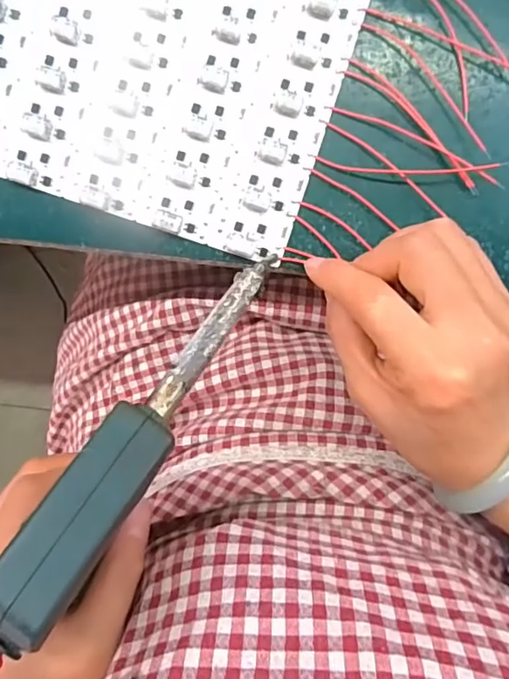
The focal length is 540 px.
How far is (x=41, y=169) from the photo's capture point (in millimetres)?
267

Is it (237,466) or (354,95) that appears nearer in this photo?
(354,95)

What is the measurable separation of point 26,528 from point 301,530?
0.125 meters

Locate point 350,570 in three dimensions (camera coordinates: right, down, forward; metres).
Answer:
(0.037, 0.090, 0.234)

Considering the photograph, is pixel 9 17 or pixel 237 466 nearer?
pixel 9 17

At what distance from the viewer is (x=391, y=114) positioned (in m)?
0.273

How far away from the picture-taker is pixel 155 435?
0.209 meters

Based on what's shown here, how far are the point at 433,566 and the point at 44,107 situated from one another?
278mm

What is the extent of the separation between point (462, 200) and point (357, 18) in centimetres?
10.8

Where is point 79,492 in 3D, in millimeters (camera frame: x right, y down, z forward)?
(-63, 53, 196)

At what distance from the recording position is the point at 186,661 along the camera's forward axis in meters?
0.205

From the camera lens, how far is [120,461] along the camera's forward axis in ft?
0.665

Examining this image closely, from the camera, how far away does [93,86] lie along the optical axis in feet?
0.854

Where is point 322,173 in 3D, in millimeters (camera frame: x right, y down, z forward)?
(35, -87, 275)

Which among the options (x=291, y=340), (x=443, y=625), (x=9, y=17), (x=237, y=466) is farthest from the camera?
(x=291, y=340)

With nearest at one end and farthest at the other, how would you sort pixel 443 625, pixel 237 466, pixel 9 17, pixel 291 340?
pixel 443 625, pixel 9 17, pixel 237 466, pixel 291 340

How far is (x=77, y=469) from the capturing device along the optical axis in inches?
7.82

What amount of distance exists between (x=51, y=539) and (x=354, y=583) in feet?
0.381

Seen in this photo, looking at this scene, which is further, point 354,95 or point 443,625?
point 354,95

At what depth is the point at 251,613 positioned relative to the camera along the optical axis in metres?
0.215

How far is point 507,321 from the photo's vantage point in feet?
0.778

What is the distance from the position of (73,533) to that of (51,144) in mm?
188

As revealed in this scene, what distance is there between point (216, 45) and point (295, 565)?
24.3 centimetres
